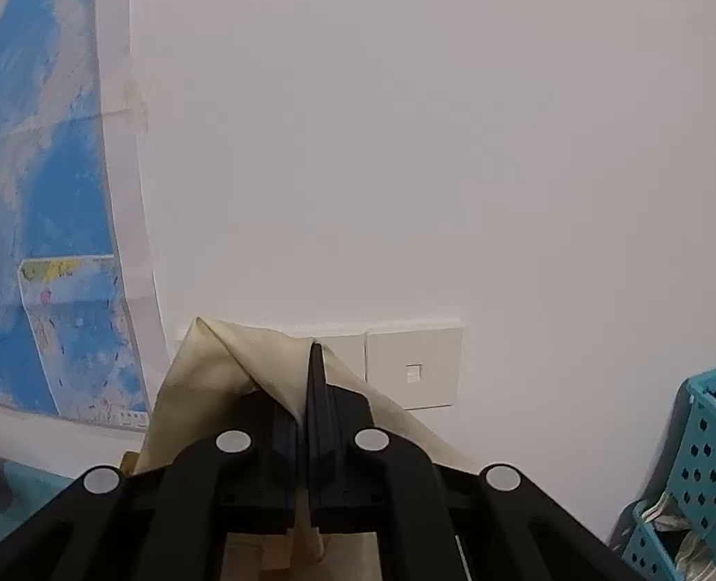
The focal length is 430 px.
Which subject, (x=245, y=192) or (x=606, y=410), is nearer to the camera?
(x=245, y=192)

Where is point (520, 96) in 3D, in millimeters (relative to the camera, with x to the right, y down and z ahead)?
(134, -150, 297)

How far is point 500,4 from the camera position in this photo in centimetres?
27.0

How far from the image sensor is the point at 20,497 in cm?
40.6

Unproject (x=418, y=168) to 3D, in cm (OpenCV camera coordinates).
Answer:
(4.7, -9.2, 31.5)

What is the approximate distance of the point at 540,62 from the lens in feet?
0.943

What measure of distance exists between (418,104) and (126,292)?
29.1 centimetres

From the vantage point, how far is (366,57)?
0.283m

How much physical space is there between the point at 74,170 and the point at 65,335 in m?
0.168

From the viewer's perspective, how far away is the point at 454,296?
353 millimetres

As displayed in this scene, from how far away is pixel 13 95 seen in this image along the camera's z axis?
0.262 meters

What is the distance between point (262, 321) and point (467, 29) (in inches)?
11.50

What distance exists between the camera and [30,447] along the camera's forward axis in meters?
0.404

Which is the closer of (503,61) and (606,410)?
(503,61)

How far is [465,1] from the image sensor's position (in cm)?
26.8

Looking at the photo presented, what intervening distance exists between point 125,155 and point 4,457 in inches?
18.78

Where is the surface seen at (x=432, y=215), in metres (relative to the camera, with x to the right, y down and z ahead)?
(0.059, -0.058, 0.328)

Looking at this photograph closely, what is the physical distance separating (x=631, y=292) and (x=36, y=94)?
592 mm

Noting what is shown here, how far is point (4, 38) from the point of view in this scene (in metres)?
0.240

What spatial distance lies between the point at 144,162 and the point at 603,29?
413 millimetres
